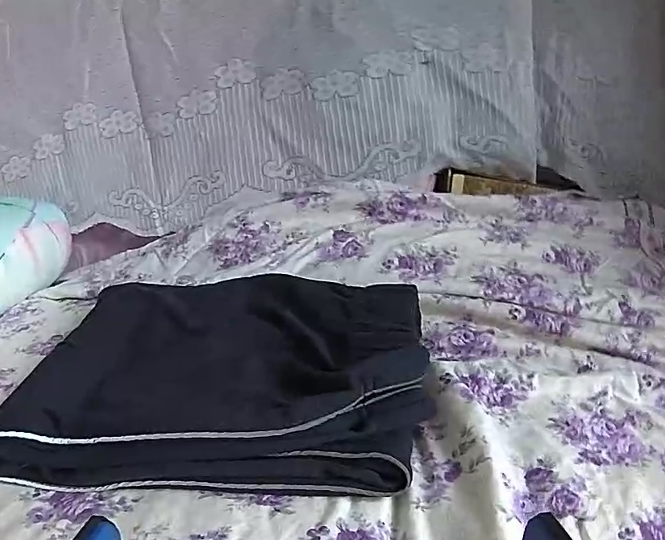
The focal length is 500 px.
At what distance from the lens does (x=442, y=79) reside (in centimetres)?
49.3

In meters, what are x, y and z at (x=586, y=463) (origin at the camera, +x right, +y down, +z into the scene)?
(0.141, 0.099, 0.233)

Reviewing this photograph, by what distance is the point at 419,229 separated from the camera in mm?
459

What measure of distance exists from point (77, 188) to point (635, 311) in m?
0.644

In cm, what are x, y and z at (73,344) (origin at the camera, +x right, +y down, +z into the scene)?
(-17.5, 4.3, 30.3)

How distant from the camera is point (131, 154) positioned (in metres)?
0.575

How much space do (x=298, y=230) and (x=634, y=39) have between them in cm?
46.4

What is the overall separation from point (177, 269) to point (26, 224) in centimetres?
21.1

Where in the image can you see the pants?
(223, 387)

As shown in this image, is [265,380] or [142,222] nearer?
[265,380]

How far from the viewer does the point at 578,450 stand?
0.802 feet

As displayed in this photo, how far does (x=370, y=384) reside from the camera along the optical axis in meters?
0.261

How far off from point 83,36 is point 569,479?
67.6 cm

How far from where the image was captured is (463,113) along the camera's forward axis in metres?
0.501

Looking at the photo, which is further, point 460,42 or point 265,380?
point 460,42

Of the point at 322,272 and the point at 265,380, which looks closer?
the point at 265,380

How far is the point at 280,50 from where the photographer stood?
0.517 meters

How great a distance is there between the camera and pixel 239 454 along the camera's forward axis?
228 mm
